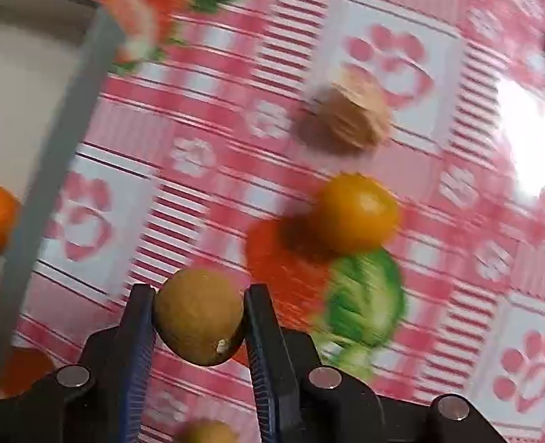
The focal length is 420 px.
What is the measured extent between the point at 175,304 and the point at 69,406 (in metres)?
0.043

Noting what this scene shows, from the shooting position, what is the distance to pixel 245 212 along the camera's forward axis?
0.637 ft

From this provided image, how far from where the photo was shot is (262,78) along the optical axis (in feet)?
0.644

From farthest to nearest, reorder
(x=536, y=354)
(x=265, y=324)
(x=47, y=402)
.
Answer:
(x=536, y=354) > (x=265, y=324) > (x=47, y=402)

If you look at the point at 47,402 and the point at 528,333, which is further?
the point at 528,333

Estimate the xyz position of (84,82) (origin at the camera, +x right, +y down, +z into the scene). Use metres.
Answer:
(-0.086, -0.064, 0.174)

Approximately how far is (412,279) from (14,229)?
0.183m

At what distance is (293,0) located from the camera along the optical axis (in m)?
0.197

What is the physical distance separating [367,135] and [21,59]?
7.58 inches

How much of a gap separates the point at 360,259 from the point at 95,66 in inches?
6.05

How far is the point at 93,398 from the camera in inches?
2.91

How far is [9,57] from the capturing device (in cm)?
19.9

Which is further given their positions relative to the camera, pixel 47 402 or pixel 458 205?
pixel 458 205

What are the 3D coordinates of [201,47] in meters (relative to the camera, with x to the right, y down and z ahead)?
(-0.034, -0.087, 0.197)

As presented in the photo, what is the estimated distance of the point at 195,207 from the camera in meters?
0.194

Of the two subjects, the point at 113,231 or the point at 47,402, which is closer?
the point at 47,402

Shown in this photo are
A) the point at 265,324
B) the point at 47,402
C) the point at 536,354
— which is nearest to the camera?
the point at 47,402

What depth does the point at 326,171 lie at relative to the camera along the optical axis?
19.4cm

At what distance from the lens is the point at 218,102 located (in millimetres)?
196

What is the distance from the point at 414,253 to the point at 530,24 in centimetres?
15.0

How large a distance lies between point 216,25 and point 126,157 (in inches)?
3.23

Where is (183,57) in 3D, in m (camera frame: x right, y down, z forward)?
(-0.043, -0.082, 0.198)

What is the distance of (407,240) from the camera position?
19.2cm
